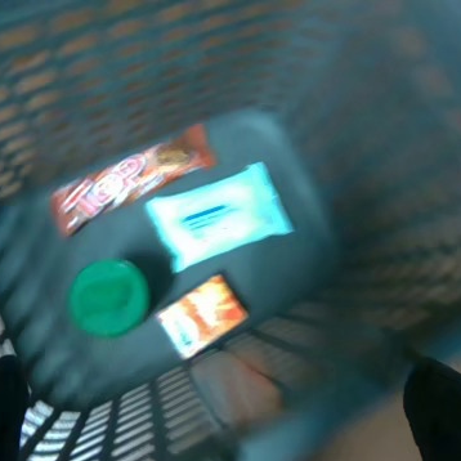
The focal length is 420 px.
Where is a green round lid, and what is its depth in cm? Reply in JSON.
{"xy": [108, 301], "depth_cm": 35.5}
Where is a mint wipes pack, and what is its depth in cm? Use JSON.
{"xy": [223, 216], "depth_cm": 45.6}
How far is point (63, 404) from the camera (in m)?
0.40
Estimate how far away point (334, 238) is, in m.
0.47
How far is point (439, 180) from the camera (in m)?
0.33
